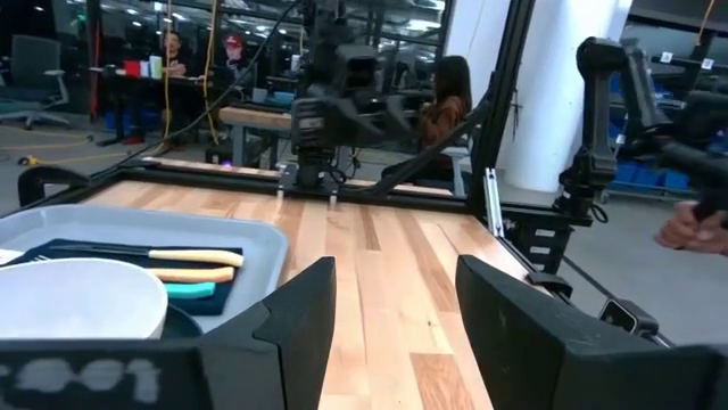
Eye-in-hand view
Query: So is the cutlery handles at column 205, row 275 further from the camera than 37 inches, would you say?
Result: nope
Query: Which is nearer to us in this shot, the surface at column 512, row 248 or the bowl at column 80, row 298?
Result: the bowl at column 80, row 298
Query: Work out how far the surface at column 542, row 280 is from the camera's viewpoint.
Result: 21.0 inches
Query: Is the distance from the camera to the surface at column 282, row 107 greater than the distance to the surface at column 311, row 285?
Result: yep
